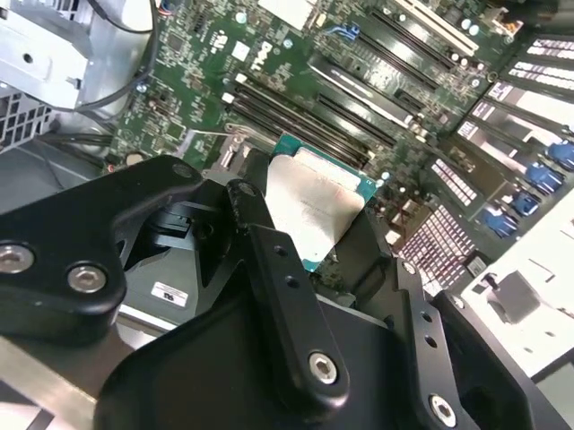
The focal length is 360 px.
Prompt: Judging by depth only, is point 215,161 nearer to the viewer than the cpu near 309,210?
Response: Nope

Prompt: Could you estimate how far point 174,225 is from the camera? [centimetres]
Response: 10.4 cm

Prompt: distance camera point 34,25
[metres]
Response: 0.233 m

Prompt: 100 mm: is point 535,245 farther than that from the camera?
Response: Yep

